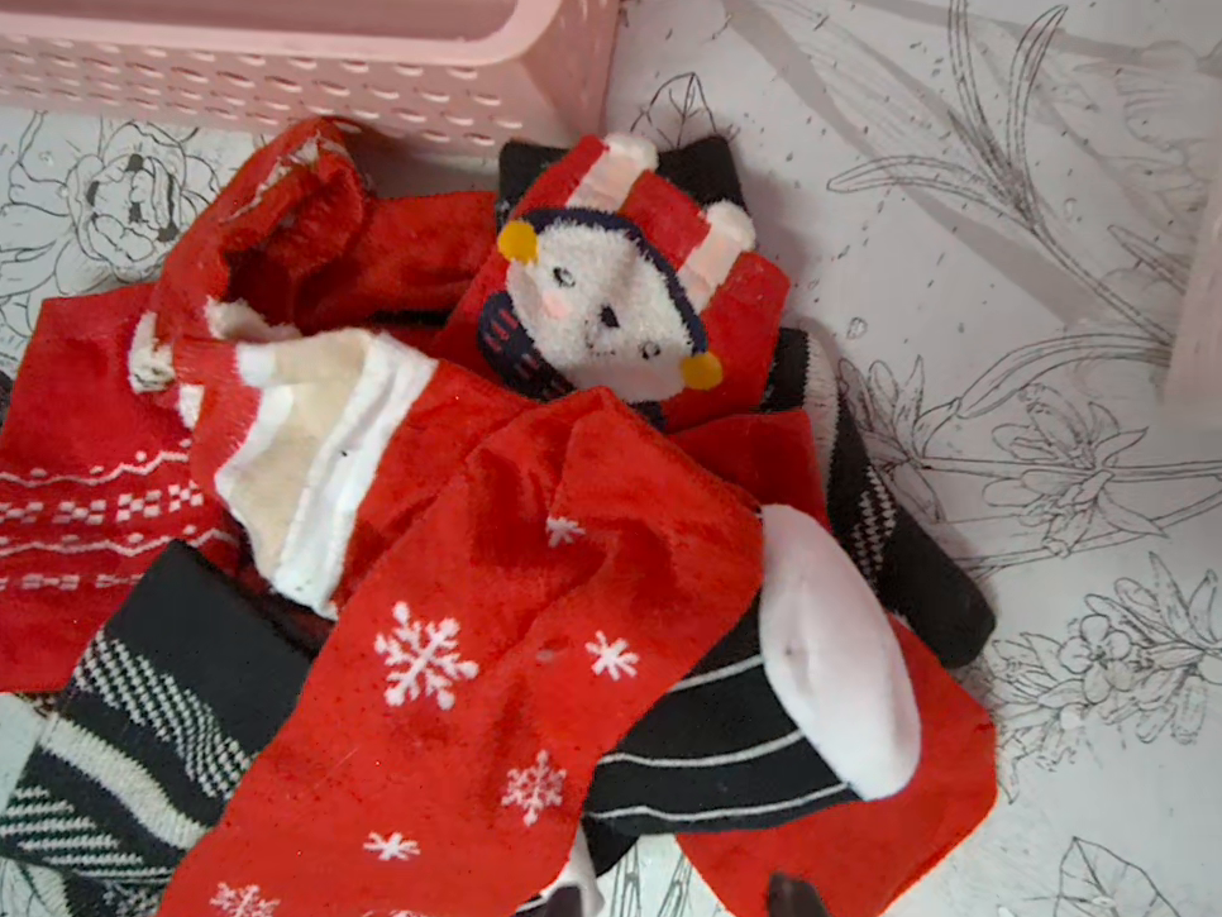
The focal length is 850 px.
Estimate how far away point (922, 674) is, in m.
0.222
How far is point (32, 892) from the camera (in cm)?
29.2
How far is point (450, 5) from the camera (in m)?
0.286
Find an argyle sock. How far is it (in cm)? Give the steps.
Position in the image: (921, 583)
Endpoints: (775, 355), (971, 660)
Size in pixels = √((971 - 775)² + (660 - 355)²) = 363 px
Actual size ≈ 9.6 cm
Depth = focal length · actual size / size in pixels = 850 · 9.6 / 363 = 22.5 cm
